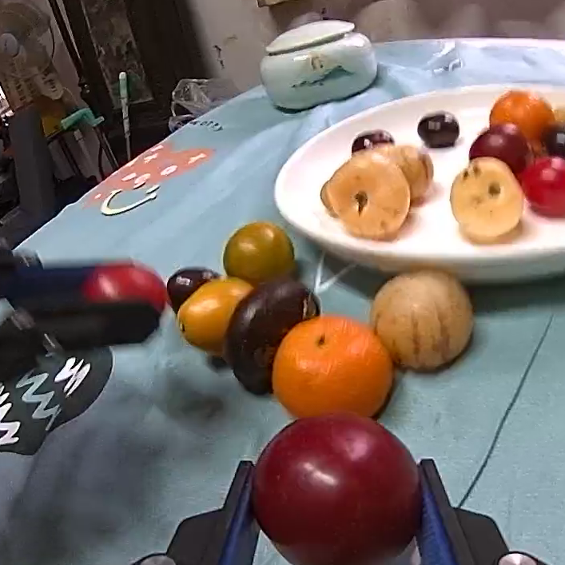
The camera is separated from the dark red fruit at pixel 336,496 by 9.4 cm.
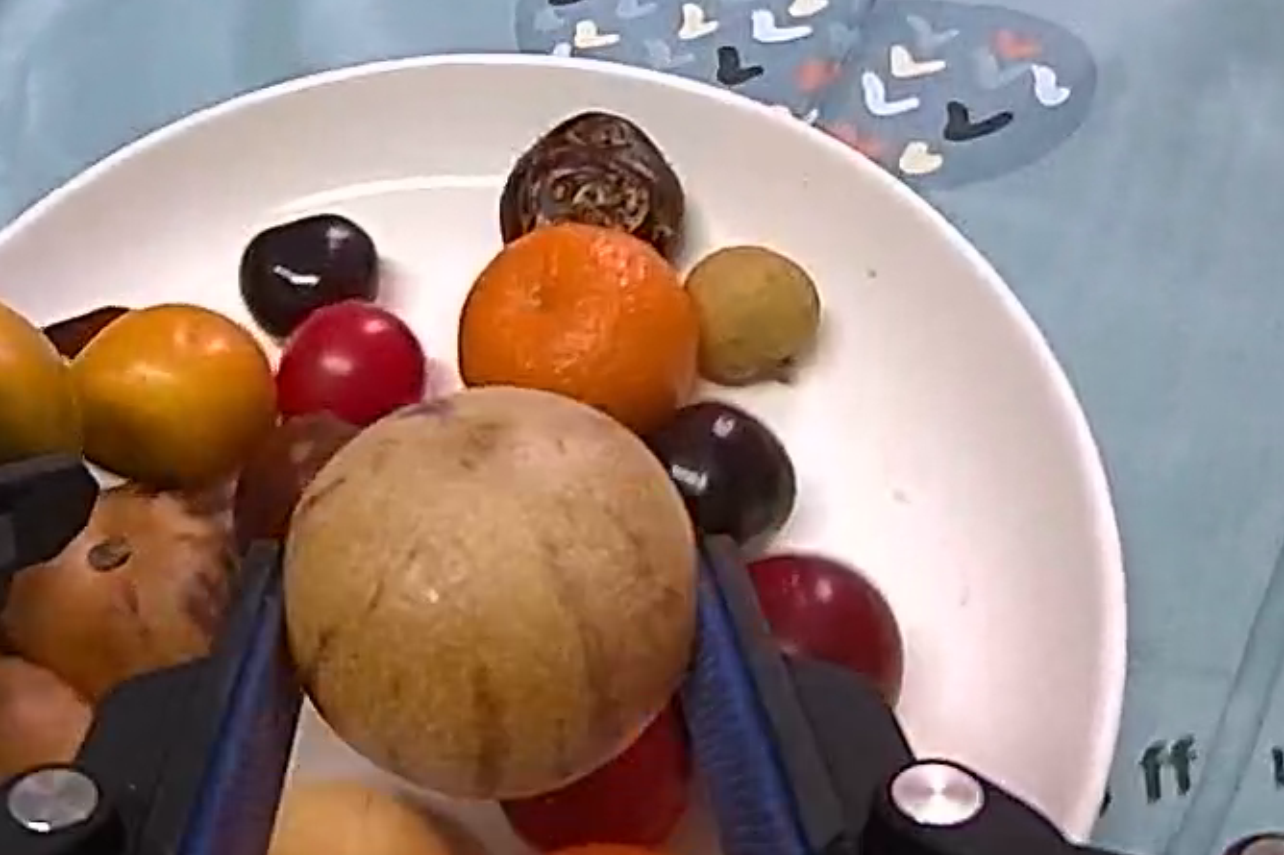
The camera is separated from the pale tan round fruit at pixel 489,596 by 9.9 cm.
